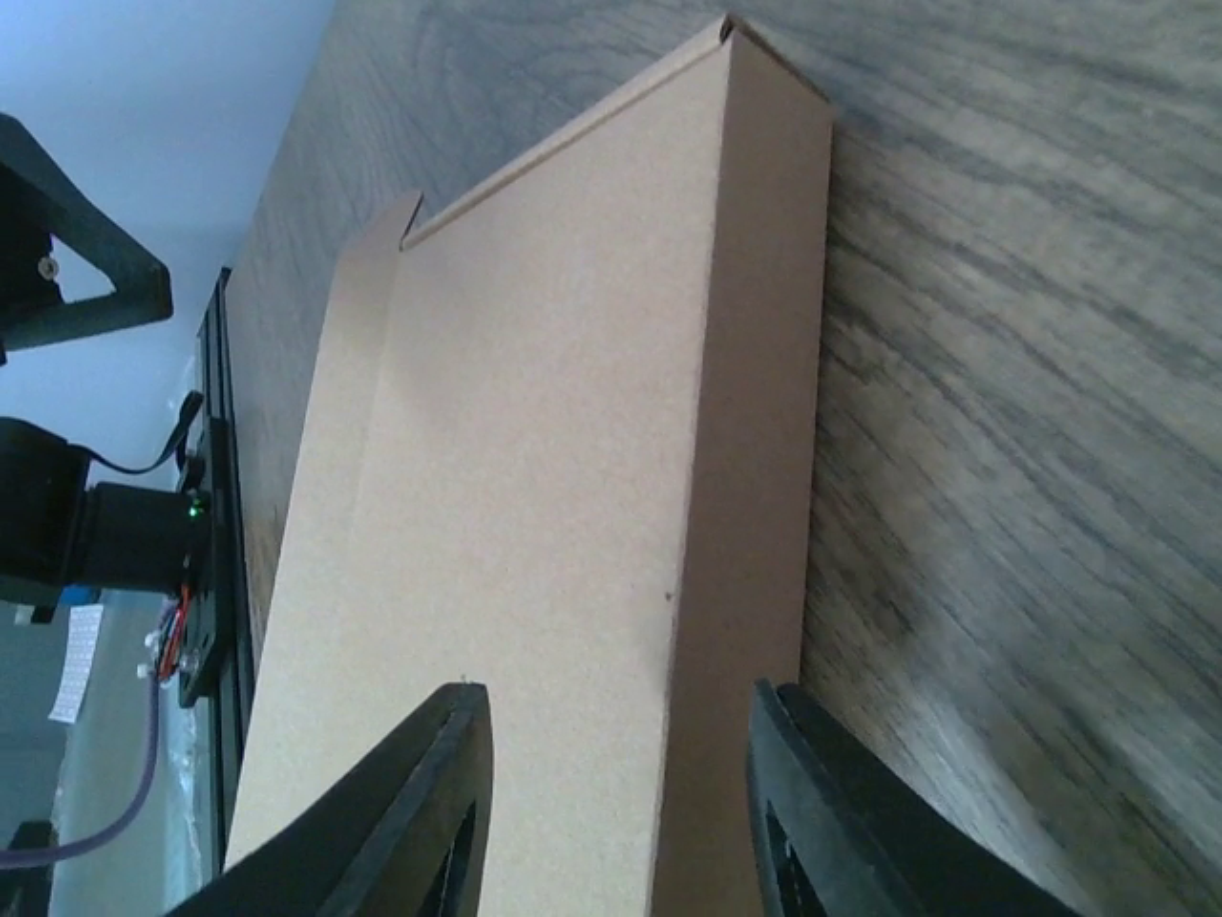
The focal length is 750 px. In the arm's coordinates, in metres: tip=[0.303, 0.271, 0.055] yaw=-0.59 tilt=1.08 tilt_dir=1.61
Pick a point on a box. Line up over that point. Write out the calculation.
Box: pixel (548, 507)
Spot straight below the gripper: (697, 728)
Error right in the image ≈ -0.031 m
Error up in the image ≈ 0.038 m
Image right, in the arm's axes = (cos(yaw), sin(yaw)) = (cos(-0.59), sin(-0.59)) = (0.831, -0.556)
Image up, in the arm's axes = (-sin(yaw), cos(yaw)) = (0.556, 0.831)
Move = error right * image right + error up * image up = -0.031 * (0.831, -0.556) + 0.038 * (0.556, 0.831) = (-0.005, 0.049) m
Goal = tip + move = (0.303, 0.271) + (-0.005, 0.049) = (0.298, 0.320) m
Distance to move = sqrt((-0.005)^2 + 0.049^2) = 0.049 m
Already lined up (within 0.02 m)? 0.049 >= 0.02, so no
